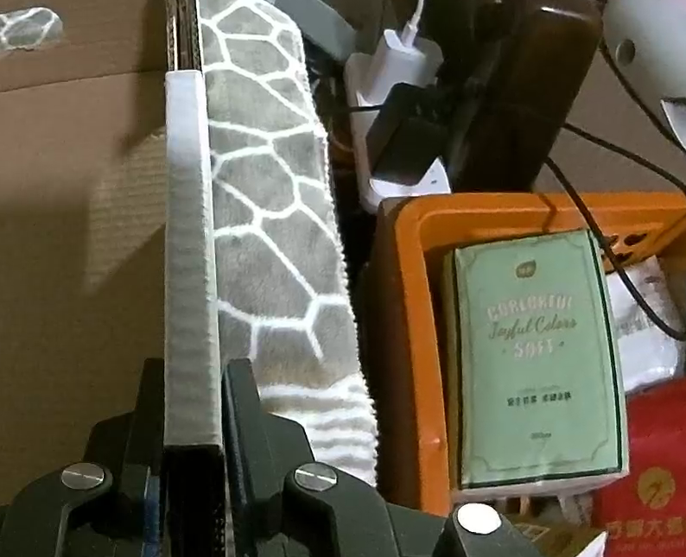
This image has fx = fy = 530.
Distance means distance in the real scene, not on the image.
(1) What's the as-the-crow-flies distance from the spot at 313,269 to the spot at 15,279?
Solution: Approximately 4 inches.
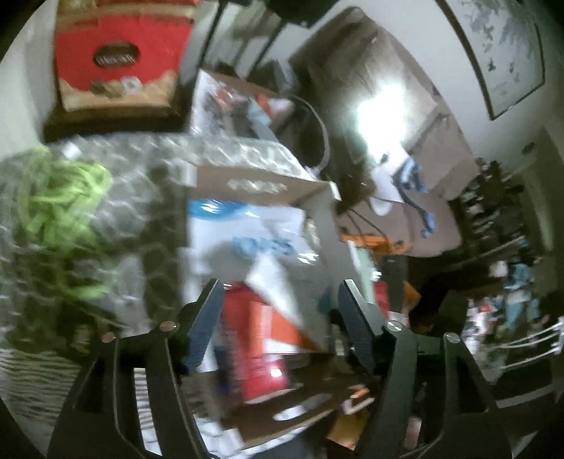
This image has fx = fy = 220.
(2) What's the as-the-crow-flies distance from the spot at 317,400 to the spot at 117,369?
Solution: Approximately 8 inches.
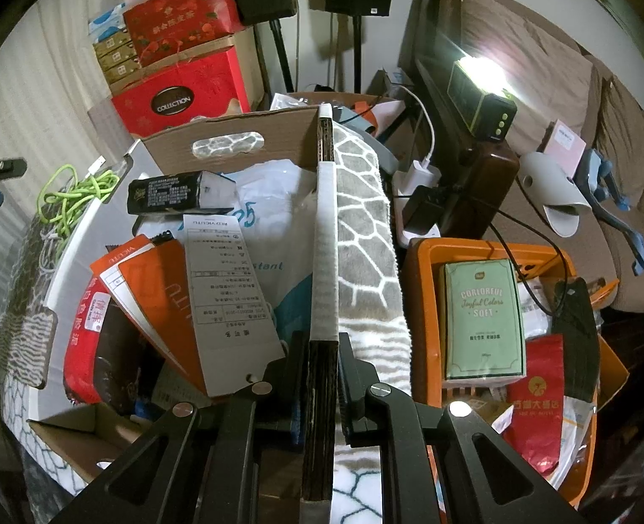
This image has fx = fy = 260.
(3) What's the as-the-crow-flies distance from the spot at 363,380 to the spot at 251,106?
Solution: Approximately 30 inches.
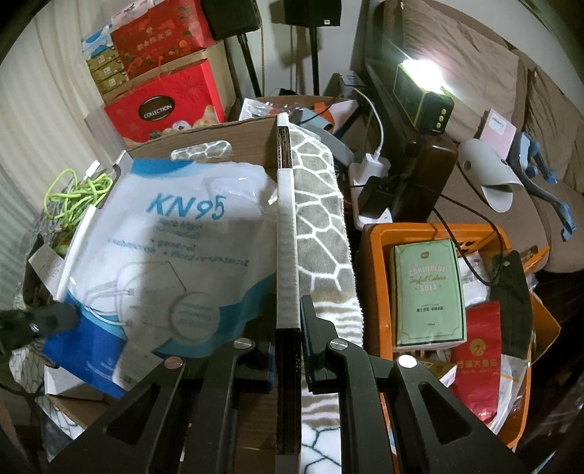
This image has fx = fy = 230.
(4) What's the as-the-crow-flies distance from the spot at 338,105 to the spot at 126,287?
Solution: Approximately 27 inches.
